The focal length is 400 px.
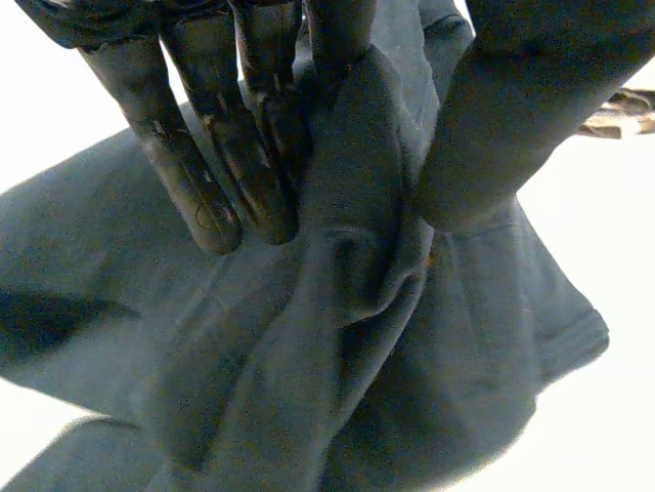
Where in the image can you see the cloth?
[358,267]

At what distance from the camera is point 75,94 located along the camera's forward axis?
0.589m

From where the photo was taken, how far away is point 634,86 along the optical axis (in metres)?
0.463

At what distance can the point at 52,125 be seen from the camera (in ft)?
1.915

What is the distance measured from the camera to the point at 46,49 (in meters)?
0.561

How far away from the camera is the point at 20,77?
1.815 ft

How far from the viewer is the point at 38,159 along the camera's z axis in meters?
0.585

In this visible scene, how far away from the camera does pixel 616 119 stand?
0.470 metres

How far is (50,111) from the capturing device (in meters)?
0.578
